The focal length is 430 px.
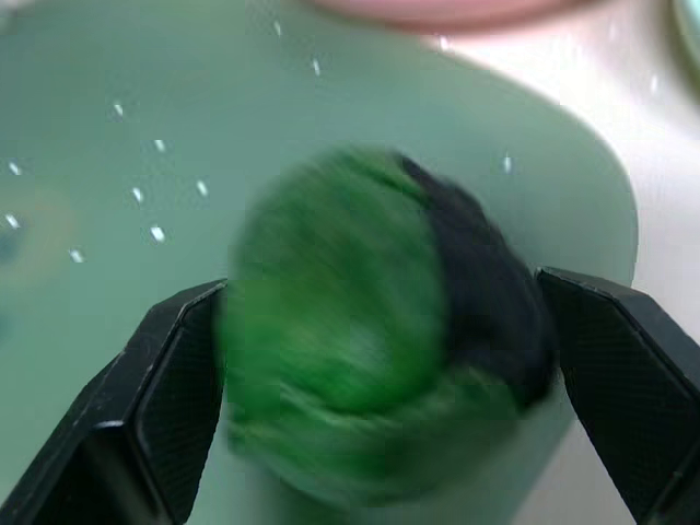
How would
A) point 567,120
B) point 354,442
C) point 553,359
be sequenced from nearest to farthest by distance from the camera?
1. point 354,442
2. point 553,359
3. point 567,120

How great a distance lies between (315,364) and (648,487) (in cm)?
5.3

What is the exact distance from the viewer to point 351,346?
64 mm

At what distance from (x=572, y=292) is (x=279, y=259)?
0.184 feet

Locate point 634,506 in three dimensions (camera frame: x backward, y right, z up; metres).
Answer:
(-0.066, 0.045, -0.038)

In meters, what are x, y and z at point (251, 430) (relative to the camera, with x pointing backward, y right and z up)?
(-0.067, -0.014, -0.026)

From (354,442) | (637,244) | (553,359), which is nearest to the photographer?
(354,442)

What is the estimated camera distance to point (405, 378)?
63mm

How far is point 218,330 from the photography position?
85mm

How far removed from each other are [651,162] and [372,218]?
10.7 centimetres

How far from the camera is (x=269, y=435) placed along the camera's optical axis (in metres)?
0.065

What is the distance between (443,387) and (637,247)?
0.083 meters

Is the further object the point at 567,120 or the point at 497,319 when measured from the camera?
the point at 567,120

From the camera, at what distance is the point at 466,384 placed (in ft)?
0.216

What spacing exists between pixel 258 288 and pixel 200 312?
0.014 m

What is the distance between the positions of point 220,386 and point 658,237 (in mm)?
117

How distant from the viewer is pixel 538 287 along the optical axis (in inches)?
3.60

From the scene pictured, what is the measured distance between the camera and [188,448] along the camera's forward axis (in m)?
0.070

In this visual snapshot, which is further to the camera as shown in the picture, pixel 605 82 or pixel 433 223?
pixel 605 82

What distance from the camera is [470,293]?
0.071 meters

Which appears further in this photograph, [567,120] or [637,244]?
[567,120]

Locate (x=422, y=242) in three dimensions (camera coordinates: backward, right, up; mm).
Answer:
(-70, 13, 3)

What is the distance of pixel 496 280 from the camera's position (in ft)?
0.249
